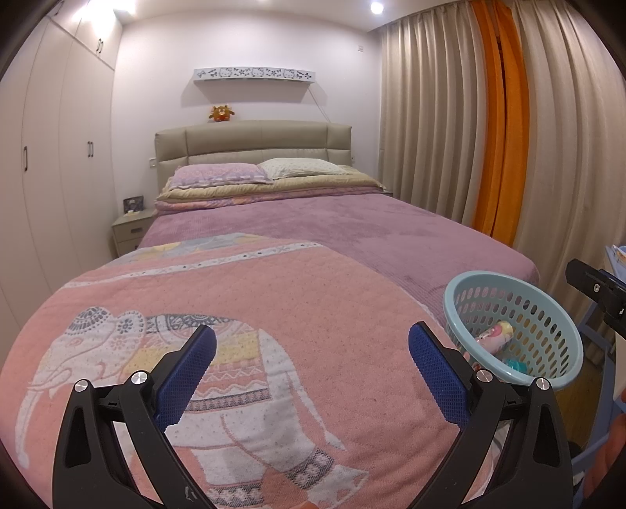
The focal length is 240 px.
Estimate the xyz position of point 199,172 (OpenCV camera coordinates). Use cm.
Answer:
(-78.2, -59.8, 144.5)

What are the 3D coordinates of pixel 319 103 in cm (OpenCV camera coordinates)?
(6.1, -159.3, 209.0)

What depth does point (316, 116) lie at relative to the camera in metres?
2.141

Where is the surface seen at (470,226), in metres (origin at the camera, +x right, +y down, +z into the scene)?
(1.240, -0.267, 1.612)

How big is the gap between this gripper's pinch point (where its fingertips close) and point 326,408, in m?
0.079

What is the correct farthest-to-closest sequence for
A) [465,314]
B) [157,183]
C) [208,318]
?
[157,183] → [465,314] → [208,318]

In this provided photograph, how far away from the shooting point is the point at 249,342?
0.209 meters

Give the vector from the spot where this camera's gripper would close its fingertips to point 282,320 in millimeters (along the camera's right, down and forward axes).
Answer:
(-32, 27, 106)

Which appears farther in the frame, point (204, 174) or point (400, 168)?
point (400, 168)

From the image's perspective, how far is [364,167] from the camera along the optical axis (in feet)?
8.399

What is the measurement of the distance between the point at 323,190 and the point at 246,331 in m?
1.569

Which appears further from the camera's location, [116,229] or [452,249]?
[116,229]

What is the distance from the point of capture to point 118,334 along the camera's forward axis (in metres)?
0.193

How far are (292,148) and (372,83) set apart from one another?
4.348 feet

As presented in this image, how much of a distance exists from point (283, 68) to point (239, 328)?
7.865 ft

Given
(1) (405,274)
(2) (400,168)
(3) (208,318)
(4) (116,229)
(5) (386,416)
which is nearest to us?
(5) (386,416)

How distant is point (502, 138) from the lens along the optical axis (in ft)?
3.809

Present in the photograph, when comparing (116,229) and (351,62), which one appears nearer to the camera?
(116,229)

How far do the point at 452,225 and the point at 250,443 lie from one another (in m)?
1.391

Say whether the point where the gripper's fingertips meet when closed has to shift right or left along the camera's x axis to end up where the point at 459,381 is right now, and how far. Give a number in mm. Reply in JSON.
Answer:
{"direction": "right", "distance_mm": 49}

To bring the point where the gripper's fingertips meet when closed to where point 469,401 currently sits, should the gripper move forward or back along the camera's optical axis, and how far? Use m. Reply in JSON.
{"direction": "back", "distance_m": 0.076}

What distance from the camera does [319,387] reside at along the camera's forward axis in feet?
0.555

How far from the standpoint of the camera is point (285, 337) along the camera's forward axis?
21.7cm

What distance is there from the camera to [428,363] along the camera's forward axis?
8.4 centimetres

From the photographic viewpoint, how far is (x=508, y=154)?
45.38 inches

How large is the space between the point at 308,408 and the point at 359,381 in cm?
4.7

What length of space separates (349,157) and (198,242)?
2224 mm
